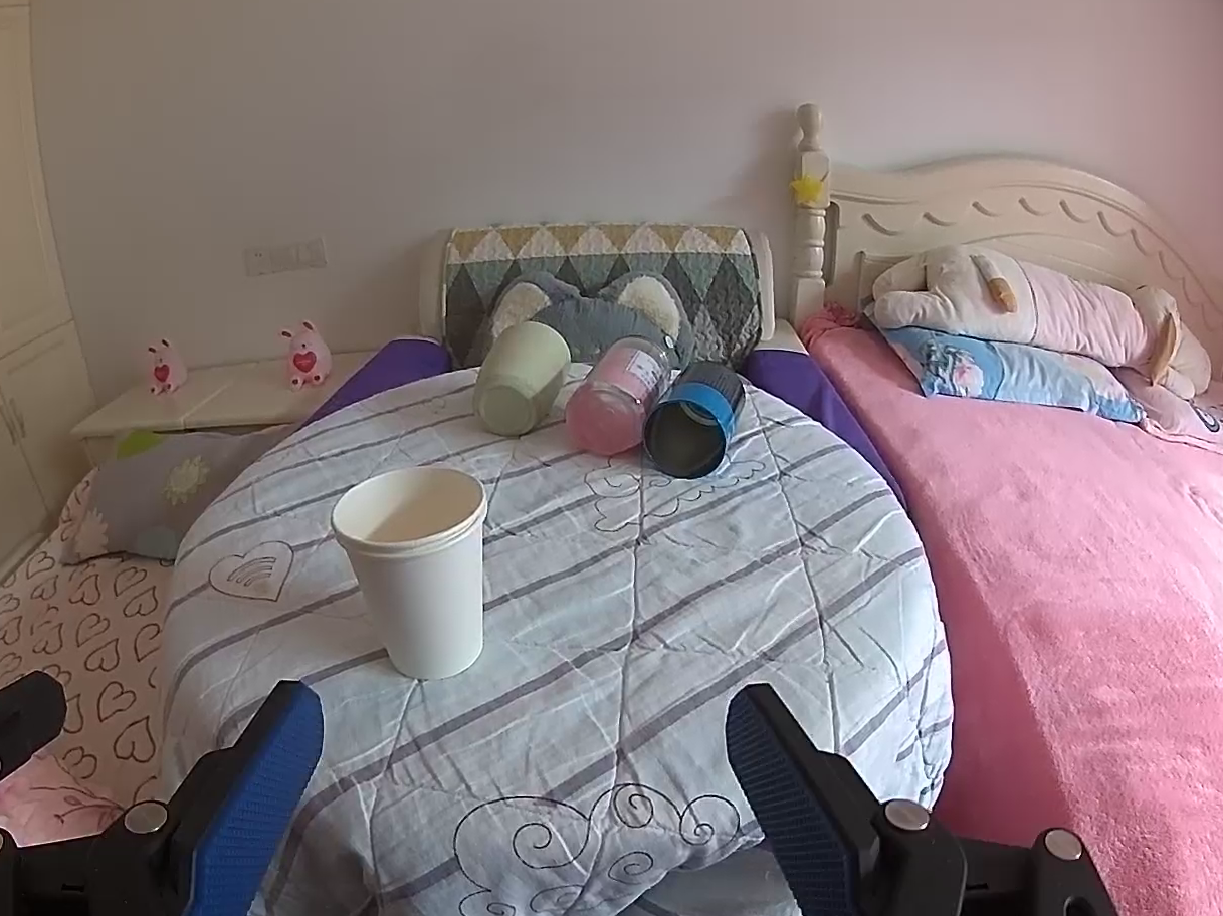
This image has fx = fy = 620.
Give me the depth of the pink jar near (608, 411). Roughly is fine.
48 centimetres.

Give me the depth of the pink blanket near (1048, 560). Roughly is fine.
54 centimetres.

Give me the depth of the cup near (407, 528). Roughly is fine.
28 centimetres.

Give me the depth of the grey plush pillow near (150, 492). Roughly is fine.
118 centimetres.

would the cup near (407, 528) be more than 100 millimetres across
No.

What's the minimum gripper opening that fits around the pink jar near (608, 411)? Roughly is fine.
6 centimetres.

